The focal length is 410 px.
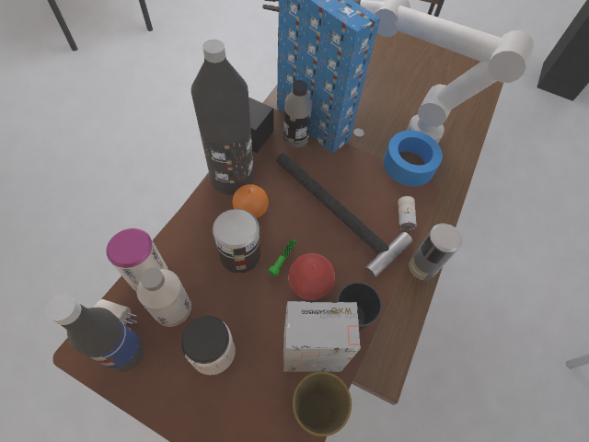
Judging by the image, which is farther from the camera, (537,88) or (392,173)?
(537,88)

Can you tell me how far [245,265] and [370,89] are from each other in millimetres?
565

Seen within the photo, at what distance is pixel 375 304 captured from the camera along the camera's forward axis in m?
0.662

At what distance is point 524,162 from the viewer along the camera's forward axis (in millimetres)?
1869

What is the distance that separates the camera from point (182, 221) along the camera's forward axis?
2.584ft

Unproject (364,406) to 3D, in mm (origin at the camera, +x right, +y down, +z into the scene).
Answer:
(230, 607, 1315)

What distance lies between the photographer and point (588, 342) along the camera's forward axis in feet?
4.765

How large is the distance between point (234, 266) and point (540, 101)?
6.869 feet

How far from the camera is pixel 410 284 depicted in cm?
74.4

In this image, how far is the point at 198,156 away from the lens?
1788 mm

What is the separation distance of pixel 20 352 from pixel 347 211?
1222mm

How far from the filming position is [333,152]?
88.9 centimetres

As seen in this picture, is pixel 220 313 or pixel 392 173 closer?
pixel 220 313

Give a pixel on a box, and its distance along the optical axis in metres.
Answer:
[326,62], 0.726 metres

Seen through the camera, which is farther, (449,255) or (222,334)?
(449,255)

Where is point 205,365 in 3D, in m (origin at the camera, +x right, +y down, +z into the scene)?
(-0.126, 0.205, 0.585)

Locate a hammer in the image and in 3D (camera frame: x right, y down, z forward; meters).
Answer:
[350, 220], at (0.108, -0.001, 0.779)

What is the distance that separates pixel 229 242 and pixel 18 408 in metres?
1.104

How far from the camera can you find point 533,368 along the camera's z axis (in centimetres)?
139.6

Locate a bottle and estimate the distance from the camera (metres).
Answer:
[164, 296], 0.599 metres
